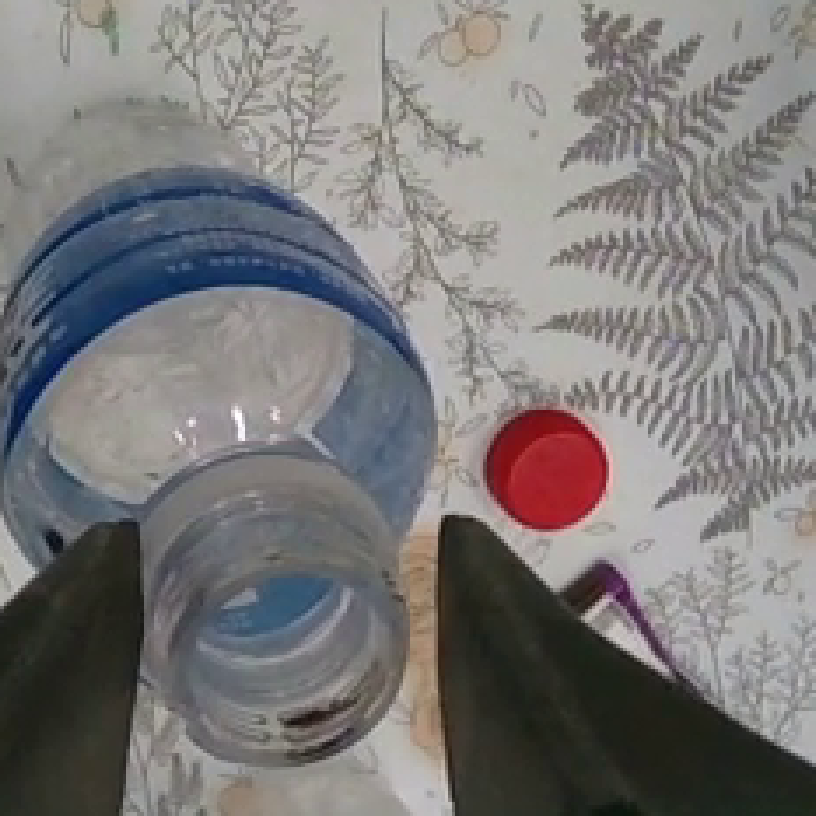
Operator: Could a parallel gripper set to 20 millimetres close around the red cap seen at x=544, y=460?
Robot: No.
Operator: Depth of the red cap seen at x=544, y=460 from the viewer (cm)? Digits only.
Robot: 36
